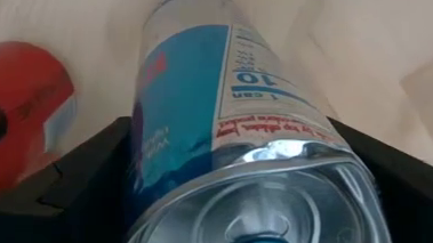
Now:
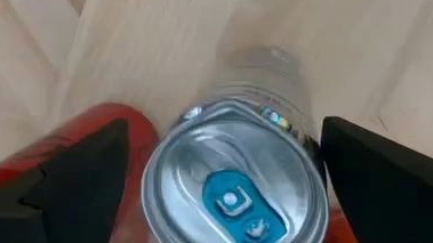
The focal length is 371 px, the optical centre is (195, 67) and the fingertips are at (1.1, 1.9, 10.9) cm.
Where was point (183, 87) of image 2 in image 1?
[89, 24]
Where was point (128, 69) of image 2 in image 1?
[24, 1]
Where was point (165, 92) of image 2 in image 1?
[70, 30]
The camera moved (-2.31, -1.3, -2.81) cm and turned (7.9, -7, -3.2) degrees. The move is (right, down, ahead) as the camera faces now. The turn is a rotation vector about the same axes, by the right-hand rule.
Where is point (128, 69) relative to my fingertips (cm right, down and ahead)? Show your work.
Same point in image 1: (24, 1)
Lens distortion: small
With the camera's turn undone = (24, 1) rotated by (-7.9, 7, 3.2) degrees = (81, 47)
Parallax in x = 81 - 128 = -47 px
Pixels from centre = 81 - 195 = -114 px
Depth = (focal length * move right - pixels from centre * move ahead) / parallax = (371 * (-2.31) - (-114) * (-2.81)) / (-47) = (-857.01 - 320.34) / (-47) = -1177.35 / (-47) = 25.0 cm
Right of the camera = (x - centre x) * depth / focal length = (128 - 195) * 25.0 / 371 = -4.5 cm
Down from the camera = (y - centre y) * depth / focal length = (69 - 67) * 25.0 / 371 = 0.1 cm
From the fingertips = (right, down, depth) - fingertips = (-4.5, 0.1, 25.0) - (1.1, 1.9, 10.9) = (-5.6, -1.8, 14.1) cm
Between the fingers? no
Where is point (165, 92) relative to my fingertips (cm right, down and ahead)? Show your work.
Same point in image 1: (70, 30)
Lens distortion: small
With the camera's turn undone = (70, 30) rotated by (-7.9, 7, 3.2) degrees = (120, 76)
Parallax in x = 120 - 165 = -45 px
Pixels from centre = 120 - 195 = -75 px
Depth = (focal length * move right - pixels from centre * move ahead) / parallax = (371 * (-2.31) - (-75) * (-2.81)) / (-45) = (-857.01 - 210.75) / (-45) = -1067.76 / (-45) = 23.7 cm
Right of the camera = (x - centre x) * depth / focal length = (165 - 195) * 23.7 / 371 = -1.9 cm
Down from the camera = (y - centre y) * depth / focal length = (92 - 67) * 23.7 / 371 = 1.6 cm
From the fingertips = (right, down, depth) - fingertips = (-1.9, 1.6, 23.7) - (1.1, 1.9, 10.9) = (-3.0, -0.3, 12.8) cm
Between the fingers? no
